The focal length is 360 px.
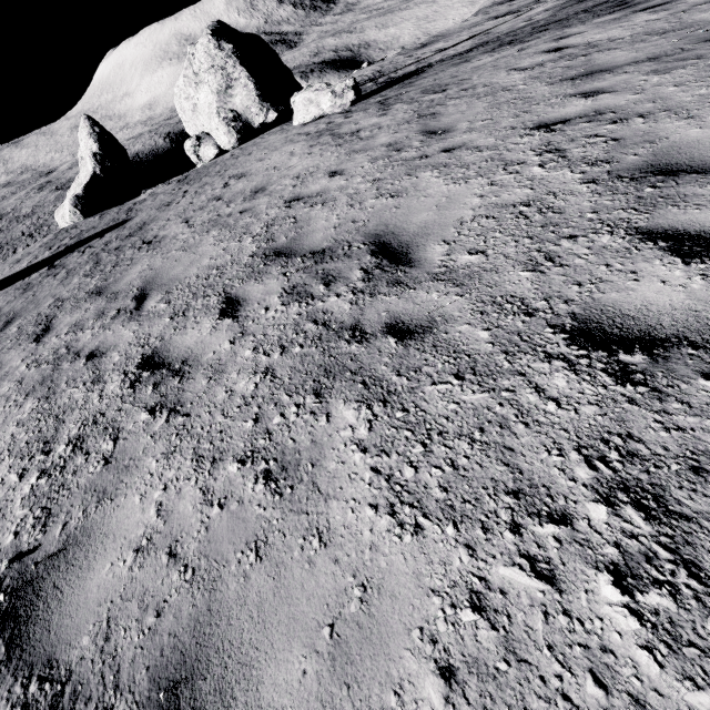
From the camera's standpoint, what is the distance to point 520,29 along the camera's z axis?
1308 cm

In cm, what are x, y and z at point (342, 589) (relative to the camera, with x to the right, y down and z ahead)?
(-6, 110, 167)

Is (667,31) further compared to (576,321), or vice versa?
(667,31)

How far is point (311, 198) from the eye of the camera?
6.21m

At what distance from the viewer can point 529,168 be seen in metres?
4.04

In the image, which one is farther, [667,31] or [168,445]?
[667,31]

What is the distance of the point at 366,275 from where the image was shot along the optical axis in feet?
11.9

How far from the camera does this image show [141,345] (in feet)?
14.0

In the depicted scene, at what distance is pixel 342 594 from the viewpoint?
1.65m

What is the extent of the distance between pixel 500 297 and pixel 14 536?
4062 mm

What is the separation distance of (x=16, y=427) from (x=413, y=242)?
4.73 metres

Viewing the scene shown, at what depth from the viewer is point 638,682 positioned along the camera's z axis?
1178mm

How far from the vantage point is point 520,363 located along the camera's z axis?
2221mm

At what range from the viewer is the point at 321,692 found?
143 cm

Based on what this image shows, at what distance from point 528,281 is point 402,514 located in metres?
1.99

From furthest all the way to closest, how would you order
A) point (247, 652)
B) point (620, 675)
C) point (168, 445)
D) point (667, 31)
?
point (667, 31), point (168, 445), point (247, 652), point (620, 675)

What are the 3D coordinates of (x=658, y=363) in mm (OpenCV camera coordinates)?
(1640, 45, 1919)

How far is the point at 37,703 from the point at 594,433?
10.1 feet

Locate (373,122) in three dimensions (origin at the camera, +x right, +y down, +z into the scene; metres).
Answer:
(0.47, -6.02, 9.20)

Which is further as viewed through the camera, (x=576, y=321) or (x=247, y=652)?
(x=576, y=321)

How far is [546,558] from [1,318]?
10.5 meters

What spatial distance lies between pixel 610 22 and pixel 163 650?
12.5 metres

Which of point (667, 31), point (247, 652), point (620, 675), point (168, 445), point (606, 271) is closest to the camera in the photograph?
point (620, 675)
